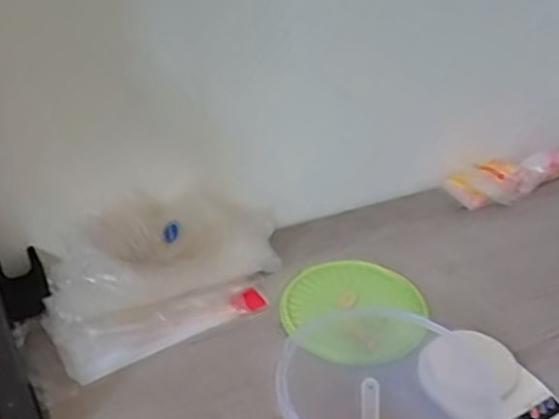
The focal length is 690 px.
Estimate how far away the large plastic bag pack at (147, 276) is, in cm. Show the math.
Opposite edges: (42, 325), (273, 222)
Real size ≈ 35.6 cm
Apparent size = √((273 − 42)² + (325 − 222)²) = 253 px
Depth = focal length × real size ÷ apparent size = 690 × 35.6 ÷ 253 = 97.1 cm
